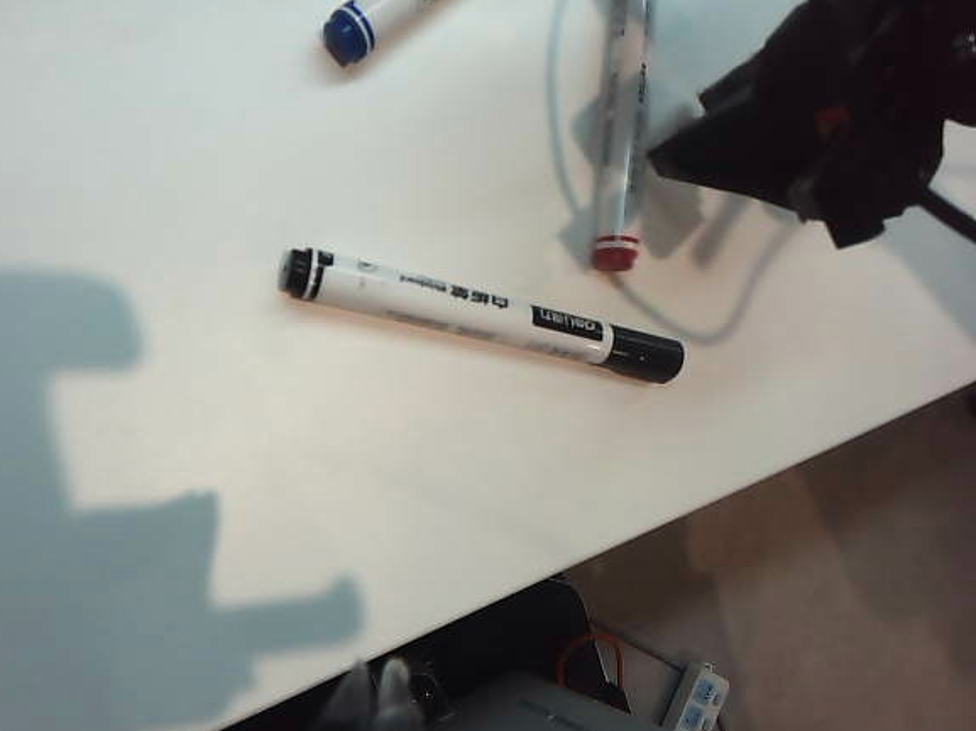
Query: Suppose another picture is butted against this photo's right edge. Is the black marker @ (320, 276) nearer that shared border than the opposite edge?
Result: No
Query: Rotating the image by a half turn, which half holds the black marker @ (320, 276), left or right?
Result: Right
